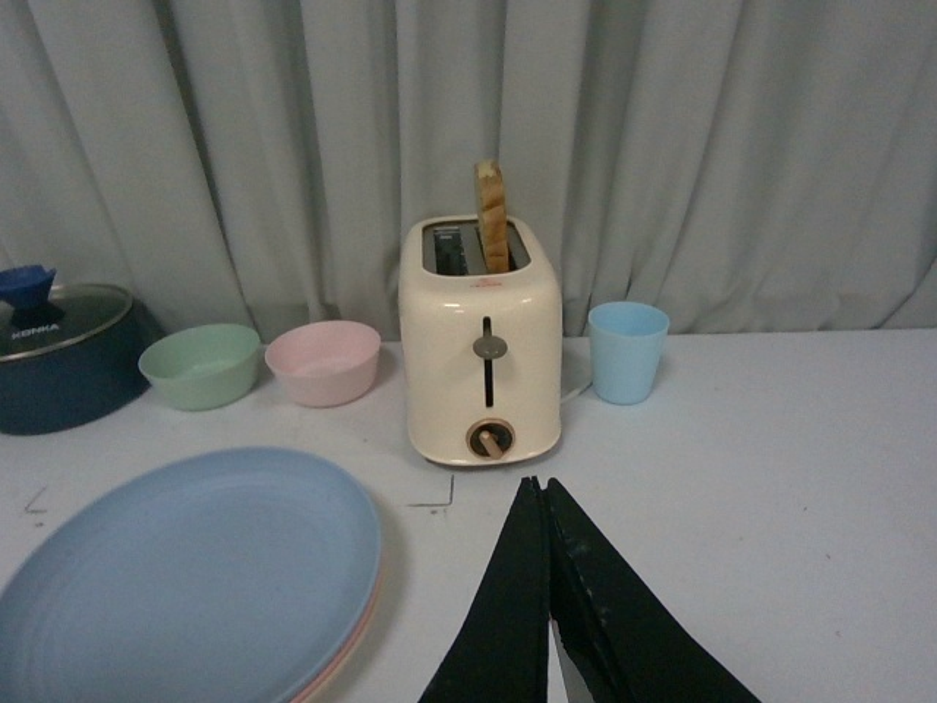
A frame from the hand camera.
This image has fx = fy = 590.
Relative to the blue plate @ (215, 579), is the dark pot lid @ (76, 314) closer to or farther from the camera?
farther

What horizontal direction, left or right, takes the dark pot lid @ (76, 314) to the toaster @ (479, 330) in this picture?
right

Does the blue plate @ (215, 579) have to shift right or left so it's in the horizontal middle of the photo?
right

